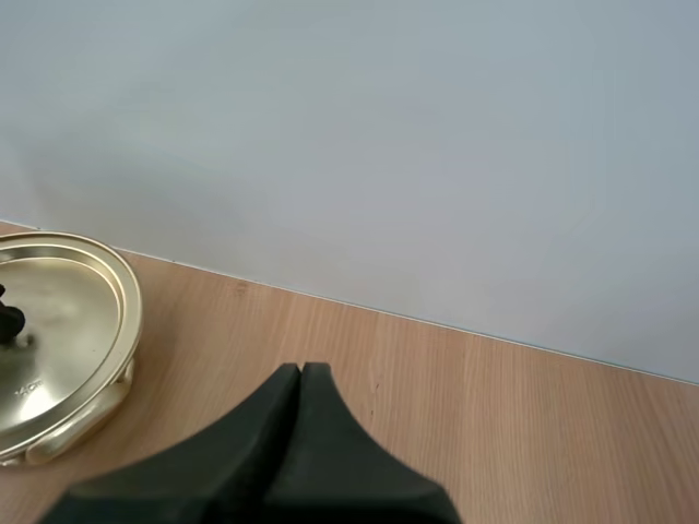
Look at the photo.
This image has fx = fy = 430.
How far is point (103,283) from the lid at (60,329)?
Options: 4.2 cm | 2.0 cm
4.2 cm
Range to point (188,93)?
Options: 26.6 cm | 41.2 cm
26.6 cm
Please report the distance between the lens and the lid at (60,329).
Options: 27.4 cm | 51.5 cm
27.4 cm
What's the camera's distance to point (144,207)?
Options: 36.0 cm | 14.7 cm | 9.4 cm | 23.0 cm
36.0 cm
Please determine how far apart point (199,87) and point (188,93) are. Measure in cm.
1.0 cm
